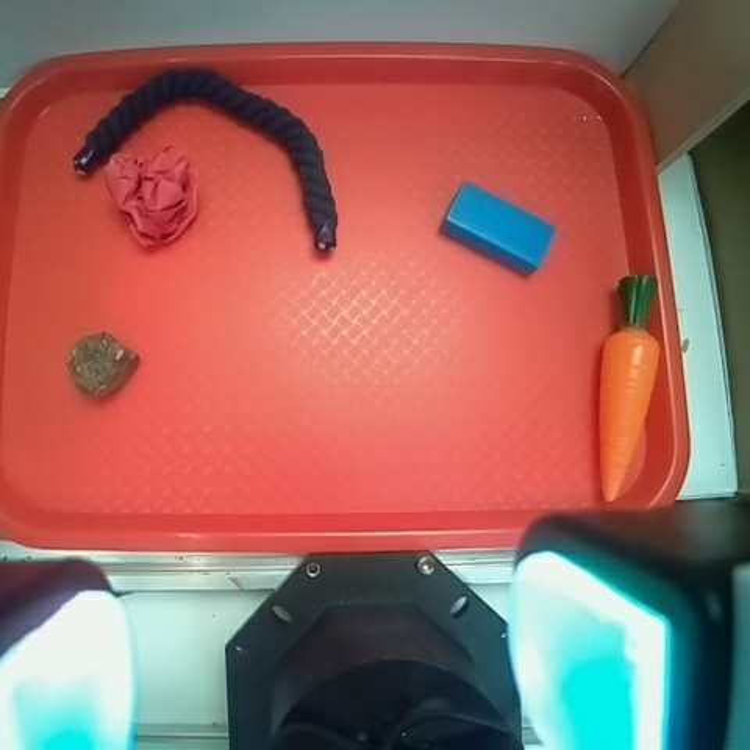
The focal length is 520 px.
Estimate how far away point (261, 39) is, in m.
0.310
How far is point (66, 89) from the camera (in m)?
0.315
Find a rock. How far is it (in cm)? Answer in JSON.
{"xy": [102, 363], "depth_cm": 27.1}
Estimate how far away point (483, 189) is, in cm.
31.2
